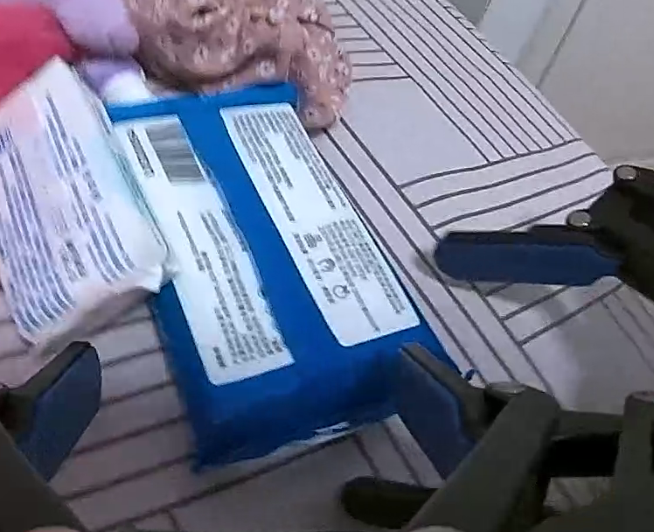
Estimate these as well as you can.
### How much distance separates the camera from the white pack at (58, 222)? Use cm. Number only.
15.5

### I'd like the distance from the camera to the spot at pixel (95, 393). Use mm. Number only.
134

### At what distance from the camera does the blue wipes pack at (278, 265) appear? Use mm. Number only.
179

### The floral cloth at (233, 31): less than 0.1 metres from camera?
nope

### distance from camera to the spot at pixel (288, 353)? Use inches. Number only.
6.5

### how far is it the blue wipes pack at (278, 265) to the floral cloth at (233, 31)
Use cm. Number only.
9.3

